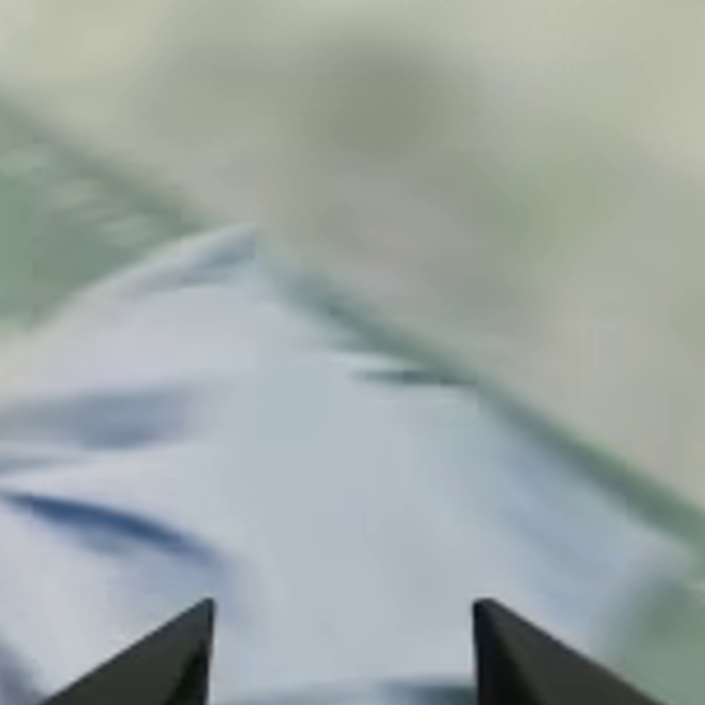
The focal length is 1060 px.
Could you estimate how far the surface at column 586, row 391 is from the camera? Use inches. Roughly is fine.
13 in
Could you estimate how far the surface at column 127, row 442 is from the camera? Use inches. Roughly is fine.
16 in
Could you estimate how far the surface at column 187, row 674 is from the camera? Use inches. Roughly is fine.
6 in
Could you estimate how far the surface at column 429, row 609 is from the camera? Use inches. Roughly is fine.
14 in
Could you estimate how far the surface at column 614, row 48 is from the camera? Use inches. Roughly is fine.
12 in
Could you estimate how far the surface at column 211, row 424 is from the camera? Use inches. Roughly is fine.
16 in
